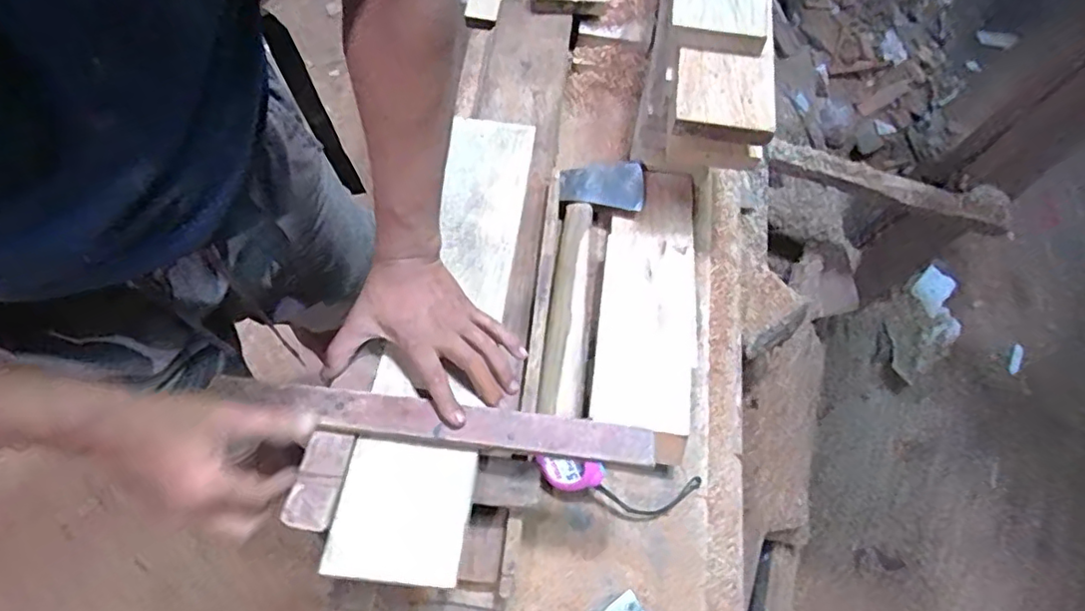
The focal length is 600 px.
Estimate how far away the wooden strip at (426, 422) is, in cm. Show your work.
Edges: (257, 399), (654, 451)
Real size ~ 34.7 cm
Size in pixels = sqrt((654 - 257)**2 + (451 - 399)**2) = 400 px
Depth = focal length * real size / size in pixels = 600 * 34.7 / 400 = 52.0 cm
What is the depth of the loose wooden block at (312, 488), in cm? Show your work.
Edges: (333, 432), (300, 530)
Real size ~ 8.5 cm
Size in pixels = sqrt((333 - 300)**2 + (530 - 432)**2) = 103 px
Depth = focal length * real size / size in pixels = 600 * 8.5 / 103 = 49.5 cm
